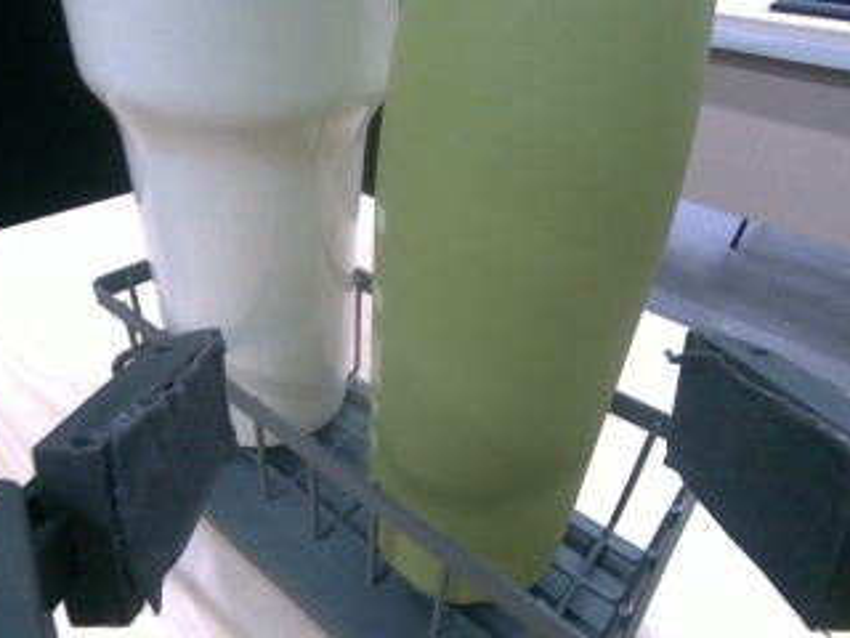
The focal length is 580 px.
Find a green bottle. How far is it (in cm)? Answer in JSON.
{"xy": [543, 105], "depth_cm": 9.7}
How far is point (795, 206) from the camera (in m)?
1.333
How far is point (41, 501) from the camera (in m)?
0.065
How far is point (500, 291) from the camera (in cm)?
11.8
